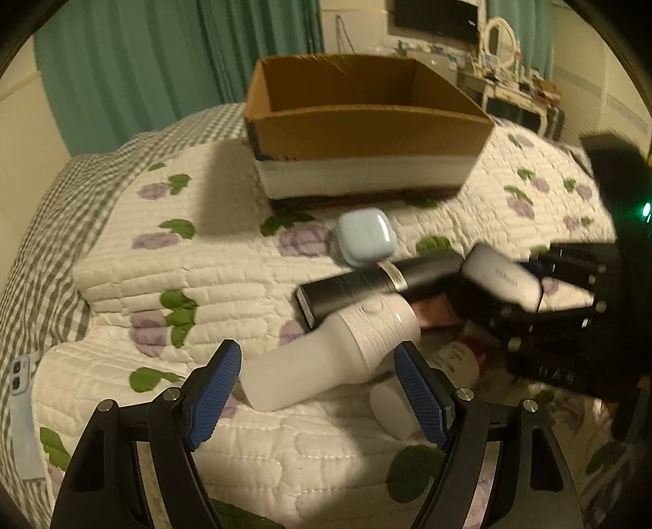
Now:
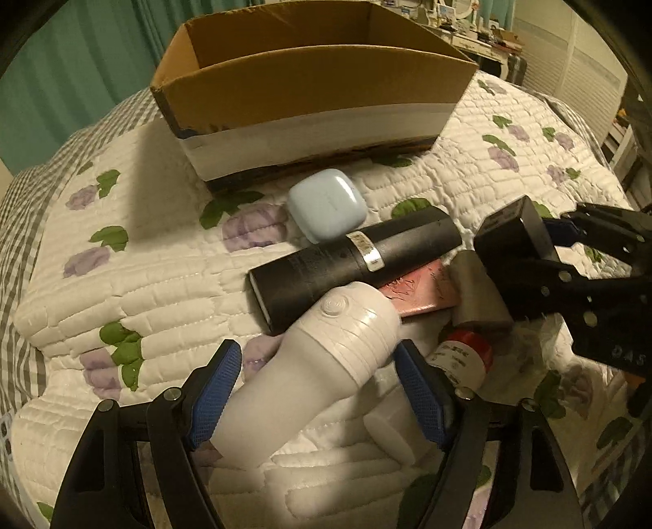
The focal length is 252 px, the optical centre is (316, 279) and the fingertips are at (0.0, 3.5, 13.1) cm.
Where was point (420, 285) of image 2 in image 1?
[434, 306]
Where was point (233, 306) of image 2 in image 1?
[280, 294]
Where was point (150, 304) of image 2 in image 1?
[212, 281]
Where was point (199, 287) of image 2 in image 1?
[256, 275]
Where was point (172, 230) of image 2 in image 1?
[235, 232]
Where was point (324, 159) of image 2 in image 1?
[366, 196]
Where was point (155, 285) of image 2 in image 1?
[220, 267]
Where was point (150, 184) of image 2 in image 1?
[219, 192]
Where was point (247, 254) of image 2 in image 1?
[297, 260]
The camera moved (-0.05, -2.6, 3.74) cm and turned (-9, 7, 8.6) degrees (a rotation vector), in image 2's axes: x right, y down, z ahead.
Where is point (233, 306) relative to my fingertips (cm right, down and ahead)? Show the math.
Match in image 1: (280, 294)
Lens distortion: small
Corrected for the turn = (280, 294) rotated by (9, -7, -8.6) degrees = (248, 262)
Disparity in y = 262 - 306 = -44 px
Pixels from centre = 262 - 279 = -17 px
Depth = (focal length * move down - pixels from centre * move ahead) / disparity = (252 * (-2.6) - (-17) * 3.74) / (-44) = (-655.2 - (-63.58)) / (-44) = -591.62 / (-44) = 13.4 cm
Right of the camera: about -4.6 cm
Down from the camera: about 1.5 cm
Offset = (right, down, depth) - fingertips = (-4.6, 1.5, 13.4) - (0.0, 3.5, 13.1) = (-4.6, -2.0, 0.3) cm
Would closing now pinch that exact spot? maybe
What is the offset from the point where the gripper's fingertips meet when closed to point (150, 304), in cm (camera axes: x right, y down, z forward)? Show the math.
Match in image 1: (212, 281)
Lens distortion: too large to triangulate
Estimated depth: about 11.9 cm
Right of the camera: about -9.4 cm
Down from the camera: about 1.4 cm
Offset = (right, down, depth) - fingertips = (-9.4, 1.4, 11.9) - (0.0, 3.5, 13.1) = (-9.4, -2.1, -1.2) cm
Would closing now pinch that exact spot? no
